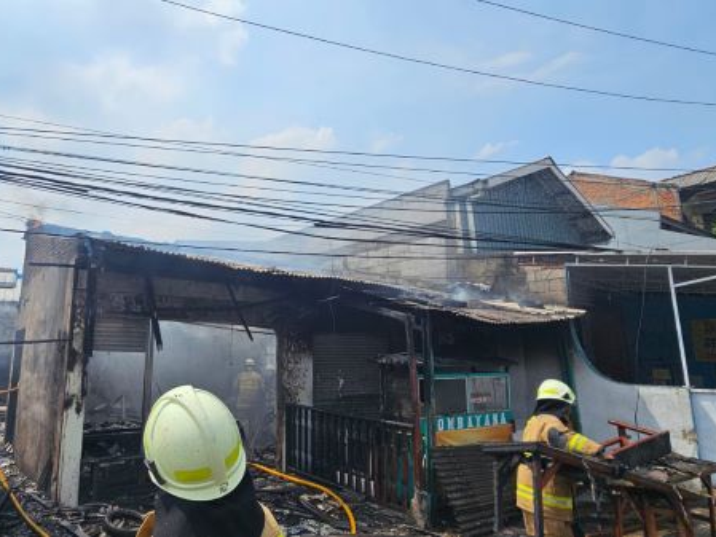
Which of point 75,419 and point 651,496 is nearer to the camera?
point 651,496

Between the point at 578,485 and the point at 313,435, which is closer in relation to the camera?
the point at 578,485

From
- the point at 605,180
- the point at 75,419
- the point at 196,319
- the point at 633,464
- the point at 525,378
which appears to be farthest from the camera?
the point at 605,180

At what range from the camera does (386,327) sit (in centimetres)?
1099

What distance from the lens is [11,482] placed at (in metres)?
7.97

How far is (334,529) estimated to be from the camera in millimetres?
7010

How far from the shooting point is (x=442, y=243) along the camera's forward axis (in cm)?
1719

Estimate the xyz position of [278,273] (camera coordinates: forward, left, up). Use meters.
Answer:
(8.82, 1.34, -0.08)

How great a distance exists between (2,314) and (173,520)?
20.1m

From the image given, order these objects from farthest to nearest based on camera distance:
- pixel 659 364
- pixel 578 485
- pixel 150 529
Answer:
1. pixel 659 364
2. pixel 578 485
3. pixel 150 529

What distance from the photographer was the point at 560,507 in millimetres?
5218

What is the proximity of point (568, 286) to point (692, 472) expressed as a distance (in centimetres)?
710

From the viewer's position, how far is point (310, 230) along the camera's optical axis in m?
23.8

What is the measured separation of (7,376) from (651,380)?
708 inches

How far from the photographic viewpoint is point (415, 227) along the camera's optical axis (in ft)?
55.4

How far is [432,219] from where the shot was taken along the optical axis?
18.0 meters

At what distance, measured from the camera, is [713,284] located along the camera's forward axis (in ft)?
42.3

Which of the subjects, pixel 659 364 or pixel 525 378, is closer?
pixel 525 378

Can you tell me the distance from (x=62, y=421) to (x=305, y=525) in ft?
11.8

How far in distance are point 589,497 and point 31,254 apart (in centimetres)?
1066

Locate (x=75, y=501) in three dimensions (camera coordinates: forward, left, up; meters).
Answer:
(6.91, 3.85, -3.19)

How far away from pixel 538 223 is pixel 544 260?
678 centimetres

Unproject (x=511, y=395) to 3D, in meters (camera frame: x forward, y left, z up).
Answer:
(11.25, -2.97, -2.54)
